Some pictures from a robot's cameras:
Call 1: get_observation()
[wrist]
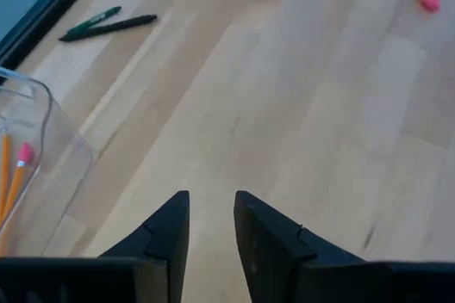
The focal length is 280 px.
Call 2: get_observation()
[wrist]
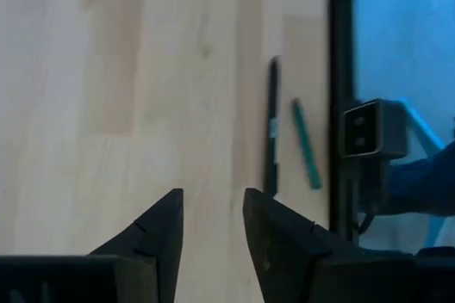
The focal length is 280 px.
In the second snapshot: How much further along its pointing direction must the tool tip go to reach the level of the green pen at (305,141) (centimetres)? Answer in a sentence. Counting only the direction the gripper points, the green pen at (305,141) is ahead of the jaw tips by 16.0 cm.
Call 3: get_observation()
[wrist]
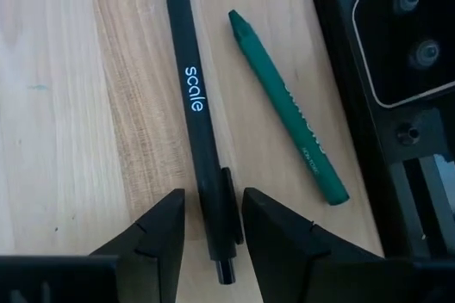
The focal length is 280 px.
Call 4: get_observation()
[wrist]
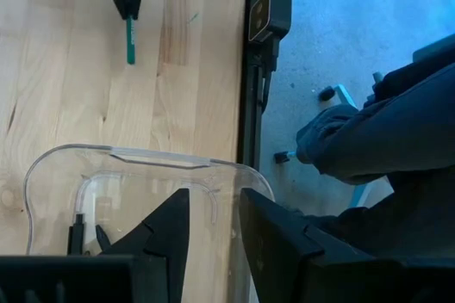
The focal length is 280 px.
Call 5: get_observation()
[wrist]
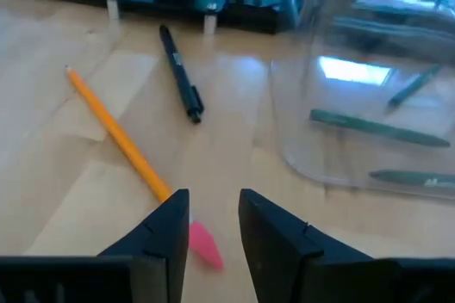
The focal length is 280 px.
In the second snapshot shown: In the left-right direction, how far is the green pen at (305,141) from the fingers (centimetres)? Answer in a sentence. In the left-right direction, the green pen at (305,141) is displaced from the claw by 10.2 cm right.
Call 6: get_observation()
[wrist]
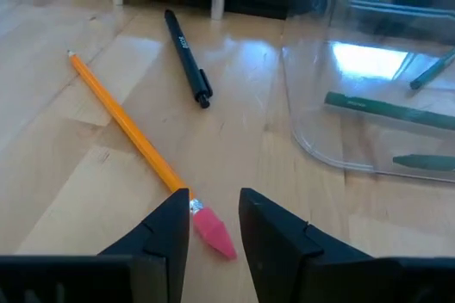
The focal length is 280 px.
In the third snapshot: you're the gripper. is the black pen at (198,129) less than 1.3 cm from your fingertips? no
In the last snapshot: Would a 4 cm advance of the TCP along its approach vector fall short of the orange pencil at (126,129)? yes
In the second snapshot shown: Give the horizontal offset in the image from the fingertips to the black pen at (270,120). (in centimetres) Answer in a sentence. Laterally, the black pen at (270,120) lies away from the gripper tips by 6.8 cm right.
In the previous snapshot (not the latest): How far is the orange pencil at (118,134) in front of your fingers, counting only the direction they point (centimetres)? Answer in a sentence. Looking down the gripper's axis, the fingertips are behind the orange pencil at (118,134) by 8.0 cm.
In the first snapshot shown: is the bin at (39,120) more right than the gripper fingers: no
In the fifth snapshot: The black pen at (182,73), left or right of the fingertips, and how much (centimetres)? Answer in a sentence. Measured left/right from the fingertips, the black pen at (182,73) sits 1.6 cm left.
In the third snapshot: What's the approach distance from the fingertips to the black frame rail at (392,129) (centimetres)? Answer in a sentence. Ignoring sideways offset, the black frame rail at (392,129) is ahead of the fingertips along the tool axis by 0.8 cm.
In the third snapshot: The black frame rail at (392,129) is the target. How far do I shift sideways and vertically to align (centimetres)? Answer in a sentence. Depth aside, aligning with the black frame rail at (392,129) needs a move of 6.9 cm right and 2.9 cm up.
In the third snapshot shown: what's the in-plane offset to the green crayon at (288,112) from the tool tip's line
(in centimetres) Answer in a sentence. Pointing the fingers straight at the green crayon at (288,112) calls for a shift of 3.0 cm right and 3.4 cm up.
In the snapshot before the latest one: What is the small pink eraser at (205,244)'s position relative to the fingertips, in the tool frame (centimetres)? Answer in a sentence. Relative to the jaws and in their own frame, the small pink eraser at (205,244) is 0.2 cm left, 3.2 cm down and 1.8 cm forward.
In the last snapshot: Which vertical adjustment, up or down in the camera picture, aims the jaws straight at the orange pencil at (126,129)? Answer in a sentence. For the fingers to point right at the orange pencil at (126,129), the wrist-cam view says move up.
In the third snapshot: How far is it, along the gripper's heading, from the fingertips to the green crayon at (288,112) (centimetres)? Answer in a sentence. Along the gripper's pointing direction, the green crayon at (288,112) lies ahead of the fingertips by 1.5 cm.
